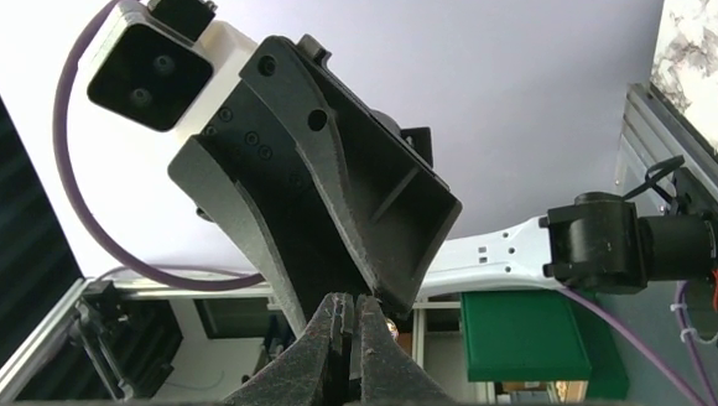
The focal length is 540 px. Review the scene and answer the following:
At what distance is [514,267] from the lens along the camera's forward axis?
0.50 m

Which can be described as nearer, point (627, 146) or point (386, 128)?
point (386, 128)

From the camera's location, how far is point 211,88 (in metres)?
0.25

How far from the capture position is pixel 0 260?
7.409 ft

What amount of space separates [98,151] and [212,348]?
8.979ft

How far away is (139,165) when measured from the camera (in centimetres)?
87.2

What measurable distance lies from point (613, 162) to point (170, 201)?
69.3cm

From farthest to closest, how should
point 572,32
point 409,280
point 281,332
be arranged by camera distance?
point 281,332
point 572,32
point 409,280

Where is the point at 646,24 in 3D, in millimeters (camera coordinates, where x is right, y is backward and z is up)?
(353, -655, 218)

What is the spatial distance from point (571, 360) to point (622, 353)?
0.08 m

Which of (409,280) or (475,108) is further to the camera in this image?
(475,108)

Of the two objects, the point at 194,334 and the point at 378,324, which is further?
the point at 194,334

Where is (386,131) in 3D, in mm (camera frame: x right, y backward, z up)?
(11, -219, 29)

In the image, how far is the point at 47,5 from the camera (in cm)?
75.7

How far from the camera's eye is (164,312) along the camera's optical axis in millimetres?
3394

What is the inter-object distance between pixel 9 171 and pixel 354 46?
223.0 centimetres

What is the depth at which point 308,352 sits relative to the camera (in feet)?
0.32

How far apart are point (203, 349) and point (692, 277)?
10.775 ft

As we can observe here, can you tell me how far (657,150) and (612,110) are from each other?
12.7 cm

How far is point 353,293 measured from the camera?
0.629ft

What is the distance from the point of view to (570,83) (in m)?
0.71

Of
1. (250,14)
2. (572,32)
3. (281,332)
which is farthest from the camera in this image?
(281,332)

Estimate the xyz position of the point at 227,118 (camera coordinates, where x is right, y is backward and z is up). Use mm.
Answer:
(-55, -228, 35)
